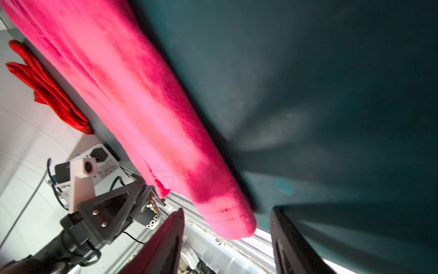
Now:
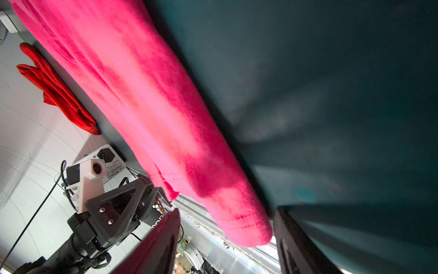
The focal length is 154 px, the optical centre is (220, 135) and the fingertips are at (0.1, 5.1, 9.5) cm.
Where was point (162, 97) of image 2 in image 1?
[146, 93]
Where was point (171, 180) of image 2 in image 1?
[162, 178]
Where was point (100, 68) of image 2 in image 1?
[88, 65]
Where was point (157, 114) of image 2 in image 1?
[144, 109]
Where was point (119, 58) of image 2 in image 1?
[105, 55]
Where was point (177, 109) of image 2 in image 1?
[161, 104]
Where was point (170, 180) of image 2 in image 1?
[160, 178]
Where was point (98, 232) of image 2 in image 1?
[92, 234]
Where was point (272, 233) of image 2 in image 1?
[256, 226]
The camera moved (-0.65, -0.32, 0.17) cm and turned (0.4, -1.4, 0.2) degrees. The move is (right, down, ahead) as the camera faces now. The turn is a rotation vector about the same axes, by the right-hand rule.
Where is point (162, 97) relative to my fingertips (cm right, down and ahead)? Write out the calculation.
Same point in image 1: (146, 93)
Lens distortion: small
Without the rotation = (146, 93) rotated by (-0.4, 1.4, -0.2) degrees = (151, 95)
Disparity in x = 151 - 162 = -11 px
Pixels from centre = 151 - 220 = -69 px
Depth = (focal length × move right - pixels from centre × move ahead) / disparity = (154 × (-0.65) - (-69) × 0.17) / (-11) = (-100.1 - (-11.73)) / (-11) = -88.37 / (-11) = 8.0 cm
Right of the camera ≈ -3.0 cm
Down from the camera ≈ -1.8 cm
From the fingertips = (right, down, depth) - fingertips = (-3.0, -1.8, 8.0) - (0.1, 5.1, 9.5) = (-3.1, -6.9, -1.5) cm
Would closing now pinch that exact spot? no
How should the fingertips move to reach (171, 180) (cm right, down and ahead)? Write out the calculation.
Same point in image 1: (162, 178)
Lens distortion: small
Without the rotation = (162, 178) rotated by (-0.4, 1.4, -0.2) degrees = (166, 179)
Disparity in x = 166 - 171 = -5 px, too small to triangulate
Depth ≈ 16.8 cm
Right of the camera ≈ -5.4 cm
Down from the camera ≈ 4.6 cm
From the fingertips = (right, down, depth) - fingertips = (-5.4, 4.6, 16.8) - (0.1, 5.1, 9.5) = (-5.5, -0.5, 7.3) cm
Would closing now pinch that exact spot? no
